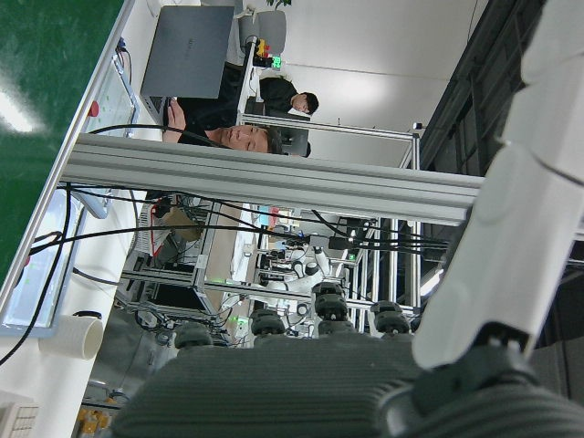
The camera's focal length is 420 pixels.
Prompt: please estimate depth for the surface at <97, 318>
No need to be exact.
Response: 0.92 m

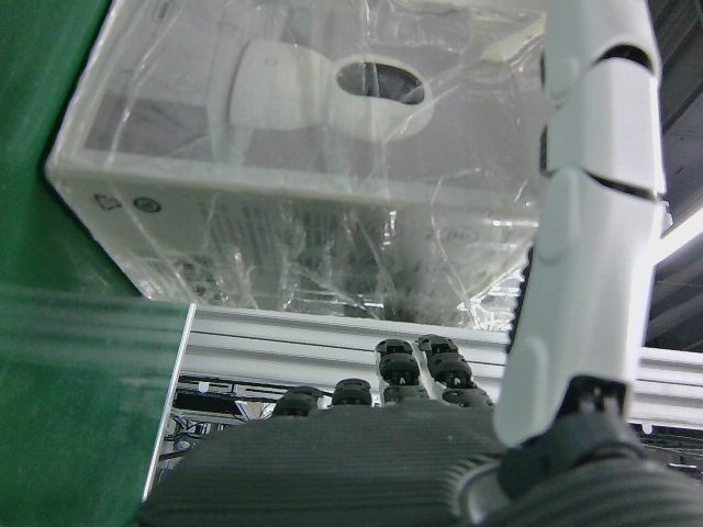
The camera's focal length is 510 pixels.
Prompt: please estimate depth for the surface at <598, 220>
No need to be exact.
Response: 0.08 m

